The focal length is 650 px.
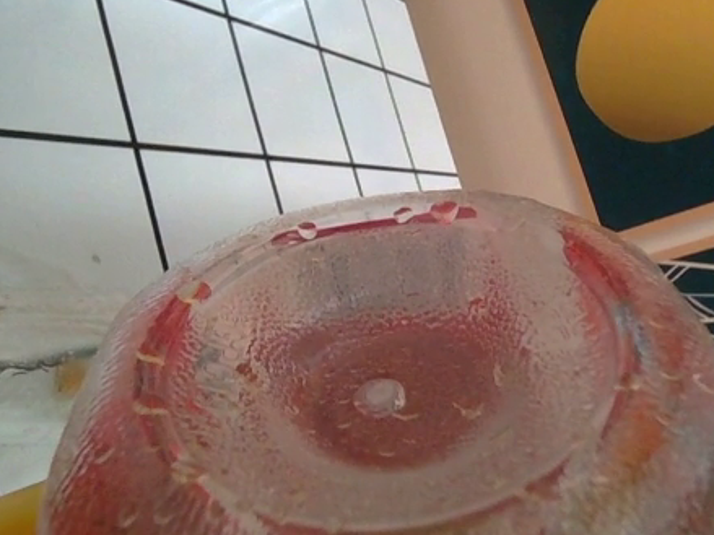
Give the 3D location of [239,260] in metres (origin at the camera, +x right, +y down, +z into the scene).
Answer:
(-0.016, -0.001, 0.089)

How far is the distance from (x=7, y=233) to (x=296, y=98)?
0.798 ft

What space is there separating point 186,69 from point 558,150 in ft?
1.39

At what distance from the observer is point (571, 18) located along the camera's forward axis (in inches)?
25.45

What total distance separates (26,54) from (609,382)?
12.57 inches

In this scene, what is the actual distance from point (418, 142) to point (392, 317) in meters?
0.55

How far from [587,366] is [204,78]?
0.37m

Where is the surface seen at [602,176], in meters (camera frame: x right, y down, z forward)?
(0.254, -0.094, 0.645)

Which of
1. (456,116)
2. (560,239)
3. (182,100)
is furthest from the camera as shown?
(456,116)

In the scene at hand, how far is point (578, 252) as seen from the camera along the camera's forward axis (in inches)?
3.08

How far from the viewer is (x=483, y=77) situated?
70.1cm

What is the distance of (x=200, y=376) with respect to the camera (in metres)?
0.07

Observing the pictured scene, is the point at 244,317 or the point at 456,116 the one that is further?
the point at 456,116

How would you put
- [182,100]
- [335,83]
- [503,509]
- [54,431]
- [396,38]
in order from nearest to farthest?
[503,509], [54,431], [182,100], [335,83], [396,38]

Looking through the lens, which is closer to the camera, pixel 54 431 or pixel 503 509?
pixel 503 509

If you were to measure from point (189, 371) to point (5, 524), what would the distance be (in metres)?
0.03

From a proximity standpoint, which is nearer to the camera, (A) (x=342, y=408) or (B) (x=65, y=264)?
(A) (x=342, y=408)

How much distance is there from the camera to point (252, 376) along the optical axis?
74mm

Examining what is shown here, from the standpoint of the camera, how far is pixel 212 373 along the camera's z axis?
7.3cm

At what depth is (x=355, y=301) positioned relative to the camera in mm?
83

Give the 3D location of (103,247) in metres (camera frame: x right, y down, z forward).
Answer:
(-0.117, -0.009, 0.308)

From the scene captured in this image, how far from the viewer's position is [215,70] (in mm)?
406

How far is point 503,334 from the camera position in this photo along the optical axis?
0.07 metres
